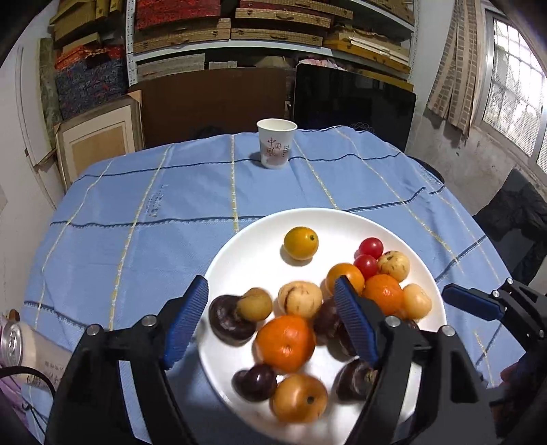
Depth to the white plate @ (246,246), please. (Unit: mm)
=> 219 mm
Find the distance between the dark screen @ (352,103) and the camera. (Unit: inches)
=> 42 in
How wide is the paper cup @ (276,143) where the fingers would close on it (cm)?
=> 6 cm
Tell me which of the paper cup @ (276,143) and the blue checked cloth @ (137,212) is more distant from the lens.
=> the paper cup
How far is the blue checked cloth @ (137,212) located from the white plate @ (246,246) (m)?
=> 0.20 m
